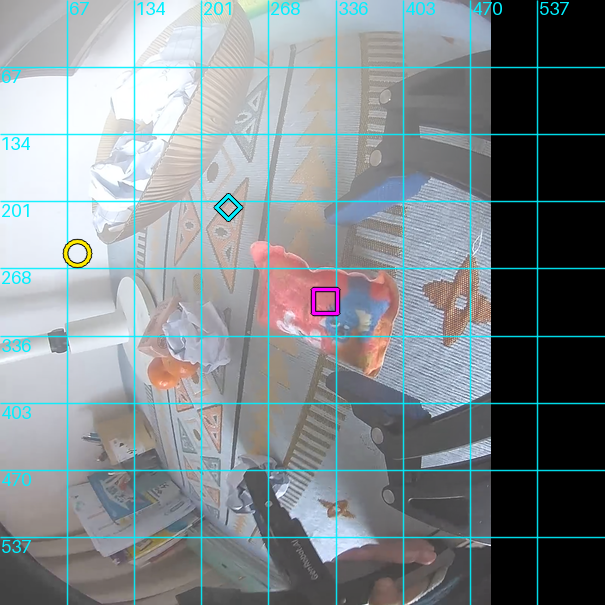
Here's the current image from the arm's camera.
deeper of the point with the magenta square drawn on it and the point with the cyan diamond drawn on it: point with the cyan diamond drawn on it
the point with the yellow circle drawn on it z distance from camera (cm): 27
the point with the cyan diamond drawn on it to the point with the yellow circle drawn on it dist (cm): 28
